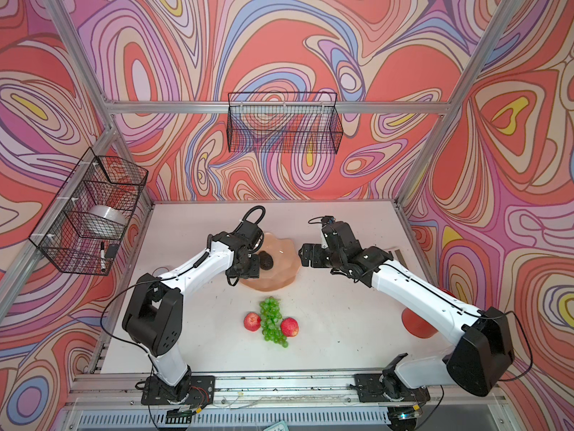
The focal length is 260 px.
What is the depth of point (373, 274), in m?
0.555
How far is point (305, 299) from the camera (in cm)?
93.0
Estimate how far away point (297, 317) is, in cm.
89.5
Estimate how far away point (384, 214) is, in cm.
123.1
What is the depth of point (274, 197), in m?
1.278
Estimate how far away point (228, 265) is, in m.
0.620
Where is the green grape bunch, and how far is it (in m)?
(270, 313), 0.845 m
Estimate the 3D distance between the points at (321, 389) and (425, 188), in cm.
88.2
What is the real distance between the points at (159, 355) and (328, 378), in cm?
53.7
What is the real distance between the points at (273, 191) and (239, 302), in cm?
55.9
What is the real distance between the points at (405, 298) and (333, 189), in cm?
79.4
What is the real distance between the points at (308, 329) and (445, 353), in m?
0.415
